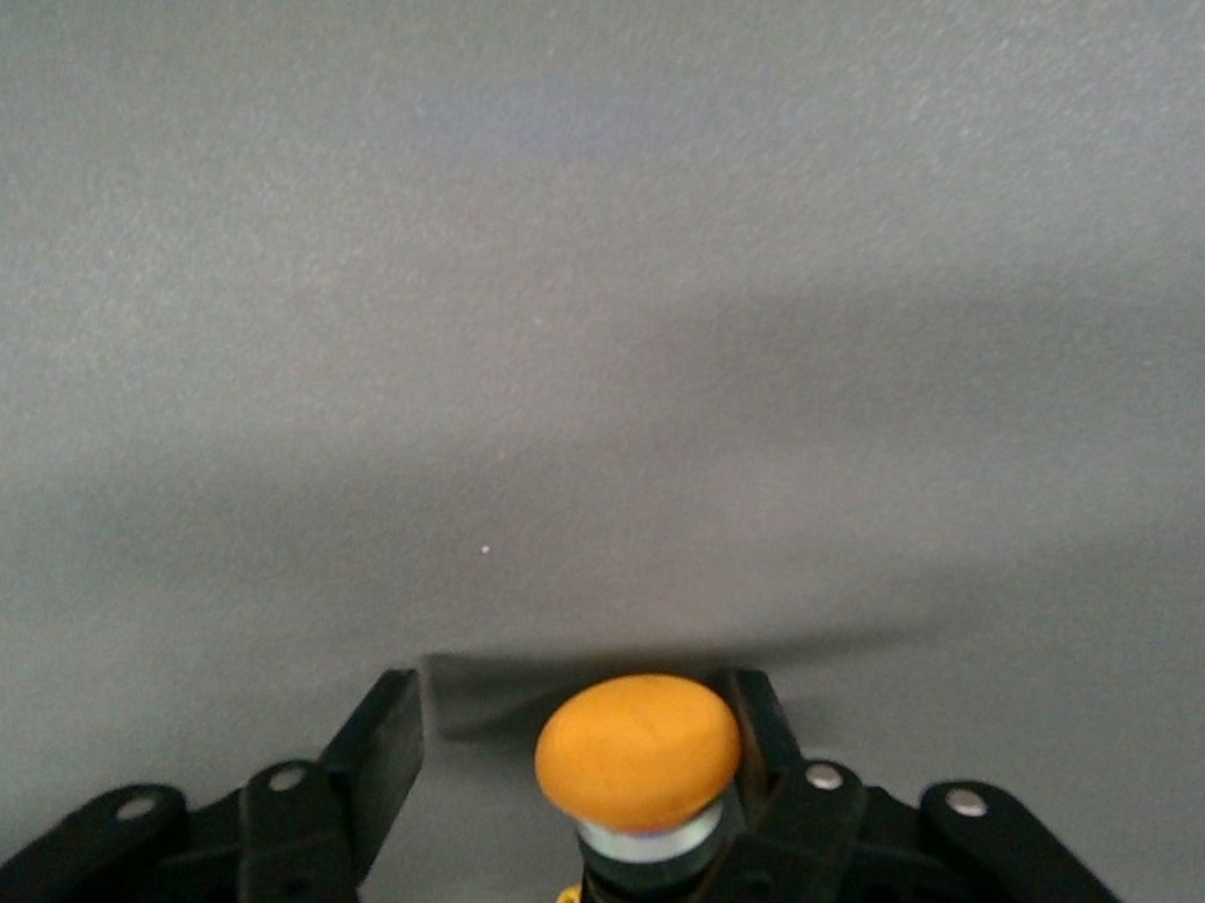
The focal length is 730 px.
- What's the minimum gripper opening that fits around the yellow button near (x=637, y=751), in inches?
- ~1.5 in
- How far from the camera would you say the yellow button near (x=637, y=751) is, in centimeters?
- ~13.2 cm
